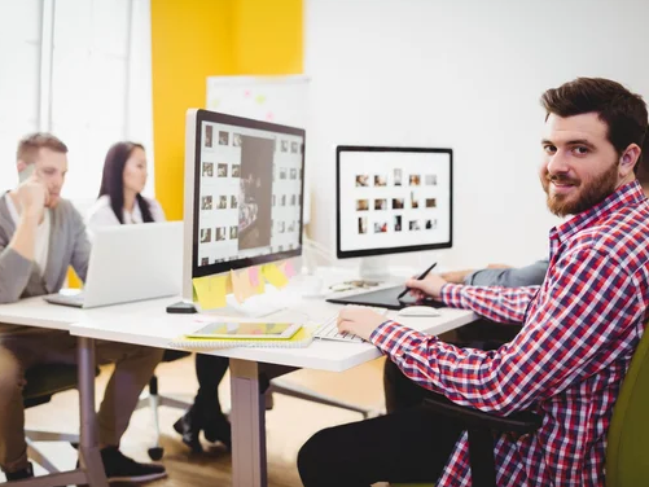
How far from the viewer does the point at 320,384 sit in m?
3.94

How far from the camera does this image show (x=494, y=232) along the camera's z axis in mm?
4541

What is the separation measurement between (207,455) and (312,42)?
312cm

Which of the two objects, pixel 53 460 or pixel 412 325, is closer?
pixel 412 325

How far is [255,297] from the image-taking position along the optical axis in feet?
7.52

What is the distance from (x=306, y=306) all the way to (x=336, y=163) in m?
0.66

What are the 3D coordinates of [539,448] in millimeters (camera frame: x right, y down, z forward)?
(389, 372, 1363)

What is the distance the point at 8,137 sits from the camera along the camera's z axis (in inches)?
162

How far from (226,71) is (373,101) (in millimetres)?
1219

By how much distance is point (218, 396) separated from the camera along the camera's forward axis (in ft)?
9.91

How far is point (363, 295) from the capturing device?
2.27 metres

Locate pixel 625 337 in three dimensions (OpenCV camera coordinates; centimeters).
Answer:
(51, 16, 127)

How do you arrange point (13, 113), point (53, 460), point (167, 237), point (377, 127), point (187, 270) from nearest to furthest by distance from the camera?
1. point (187, 270)
2. point (167, 237)
3. point (53, 460)
4. point (13, 113)
5. point (377, 127)

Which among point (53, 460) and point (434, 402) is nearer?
point (434, 402)

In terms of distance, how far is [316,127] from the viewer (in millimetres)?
5142

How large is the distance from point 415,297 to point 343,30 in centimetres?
321

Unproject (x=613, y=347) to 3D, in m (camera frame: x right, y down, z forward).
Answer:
(0.49, 0.18, 1.28)

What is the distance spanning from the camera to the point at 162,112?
195 inches

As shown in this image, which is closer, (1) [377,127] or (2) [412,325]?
(2) [412,325]

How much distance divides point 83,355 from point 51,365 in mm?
248

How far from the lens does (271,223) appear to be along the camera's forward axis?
2.18m

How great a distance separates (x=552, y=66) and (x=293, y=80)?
1.60 meters

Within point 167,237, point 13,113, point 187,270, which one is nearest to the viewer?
point 187,270
